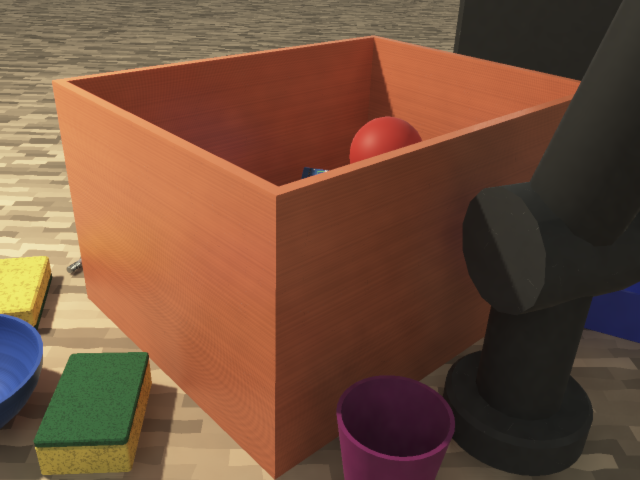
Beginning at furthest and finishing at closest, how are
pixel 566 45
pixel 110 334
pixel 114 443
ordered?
1. pixel 566 45
2. pixel 110 334
3. pixel 114 443

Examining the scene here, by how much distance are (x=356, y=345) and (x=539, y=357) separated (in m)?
0.126

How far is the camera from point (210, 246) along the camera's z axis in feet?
1.337

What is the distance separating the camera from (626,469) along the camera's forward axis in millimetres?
461

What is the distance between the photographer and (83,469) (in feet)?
1.424

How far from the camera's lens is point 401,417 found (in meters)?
0.431

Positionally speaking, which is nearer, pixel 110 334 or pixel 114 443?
pixel 114 443

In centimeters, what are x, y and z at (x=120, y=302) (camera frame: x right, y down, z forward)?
(-18.1, 5.7, 56.4)

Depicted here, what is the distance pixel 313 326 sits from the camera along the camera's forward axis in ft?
1.324

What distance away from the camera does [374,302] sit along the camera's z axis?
443 millimetres

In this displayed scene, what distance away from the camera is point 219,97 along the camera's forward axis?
63.8 centimetres

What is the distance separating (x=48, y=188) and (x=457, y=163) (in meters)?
0.629

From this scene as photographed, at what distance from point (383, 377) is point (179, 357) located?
0.574ft

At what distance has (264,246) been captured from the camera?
0.360m

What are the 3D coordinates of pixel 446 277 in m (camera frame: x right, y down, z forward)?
(0.102, 0.030, 0.502)

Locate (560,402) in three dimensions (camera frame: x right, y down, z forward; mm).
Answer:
(177, 119, 457)

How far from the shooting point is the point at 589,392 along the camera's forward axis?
0.534 meters

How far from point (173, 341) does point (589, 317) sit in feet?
1.301

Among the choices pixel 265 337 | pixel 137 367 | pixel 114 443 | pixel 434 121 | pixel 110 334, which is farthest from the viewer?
pixel 434 121

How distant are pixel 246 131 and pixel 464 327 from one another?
0.312m

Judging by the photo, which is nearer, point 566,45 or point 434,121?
point 434,121

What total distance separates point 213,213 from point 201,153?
1.50 inches

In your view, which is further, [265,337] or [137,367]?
[137,367]
